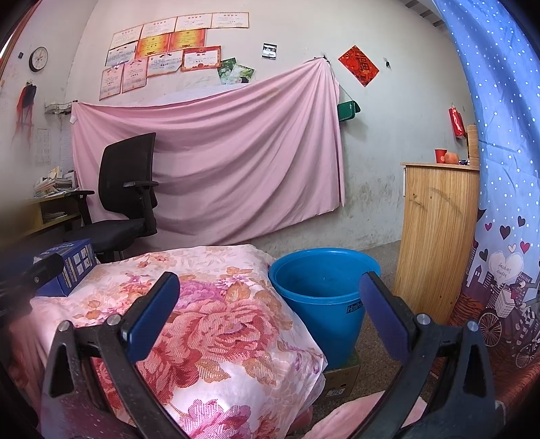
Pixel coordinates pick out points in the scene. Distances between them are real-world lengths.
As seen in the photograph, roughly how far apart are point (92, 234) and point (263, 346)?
3.000ft

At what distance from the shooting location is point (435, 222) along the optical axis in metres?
0.61

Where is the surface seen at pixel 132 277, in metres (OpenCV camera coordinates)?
(-0.277, 0.120, 0.345)

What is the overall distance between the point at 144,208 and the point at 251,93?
933mm

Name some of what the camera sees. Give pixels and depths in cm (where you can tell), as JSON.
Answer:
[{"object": "blue plastic bucket", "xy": [322, 295]}, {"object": "blue curtain", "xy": [502, 169]}, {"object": "wooden cabinet", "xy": [437, 233], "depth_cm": 60.6}]

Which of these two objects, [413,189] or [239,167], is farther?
[239,167]

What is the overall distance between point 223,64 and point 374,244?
72.08 inches

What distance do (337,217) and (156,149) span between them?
133.5 cm

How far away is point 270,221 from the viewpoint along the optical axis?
1325 millimetres

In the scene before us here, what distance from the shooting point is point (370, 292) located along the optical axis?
3.61 inches

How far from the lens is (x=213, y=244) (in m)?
1.27

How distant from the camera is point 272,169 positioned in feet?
4.18

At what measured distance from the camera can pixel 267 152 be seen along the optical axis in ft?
4.14

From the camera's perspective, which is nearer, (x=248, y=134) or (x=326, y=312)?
(x=326, y=312)

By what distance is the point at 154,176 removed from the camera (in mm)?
1105

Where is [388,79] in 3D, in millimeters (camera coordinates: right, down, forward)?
(1089, -1264, 1357)

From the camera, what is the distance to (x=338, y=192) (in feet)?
4.51

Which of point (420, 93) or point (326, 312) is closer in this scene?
point (326, 312)
